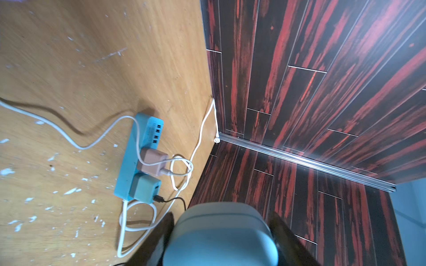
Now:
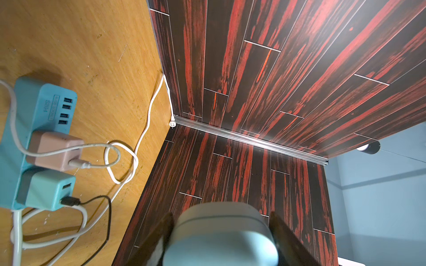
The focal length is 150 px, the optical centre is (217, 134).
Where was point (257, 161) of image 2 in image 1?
[302, 181]
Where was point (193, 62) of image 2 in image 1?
[239, 87]
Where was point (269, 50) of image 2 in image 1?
[314, 72]
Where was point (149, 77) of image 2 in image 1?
[203, 102]
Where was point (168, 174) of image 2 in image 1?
[211, 186]
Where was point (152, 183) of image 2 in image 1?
[198, 193]
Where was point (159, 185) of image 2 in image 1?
[204, 196]
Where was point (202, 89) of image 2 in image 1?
[245, 109]
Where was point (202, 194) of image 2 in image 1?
hidden
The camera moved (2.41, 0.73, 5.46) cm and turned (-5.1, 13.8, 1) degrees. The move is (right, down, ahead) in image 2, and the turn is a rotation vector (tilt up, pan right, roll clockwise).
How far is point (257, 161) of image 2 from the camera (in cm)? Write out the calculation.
Match in image 1: (302, 181)
Lens distortion: small
With the camera's turn undone = (302, 181) rotated by (5.1, -13.8, -1) degrees = (259, 162)
Shift in x = 259 - 257 = 2 px, too small to triangulate
Estimated depth ≈ 87.5 cm
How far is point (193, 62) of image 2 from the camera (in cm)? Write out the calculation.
Match in image 1: (239, 87)
Lens distortion: small, but non-square pixels can throw off triangulation
Estimated depth ≈ 52.8 cm
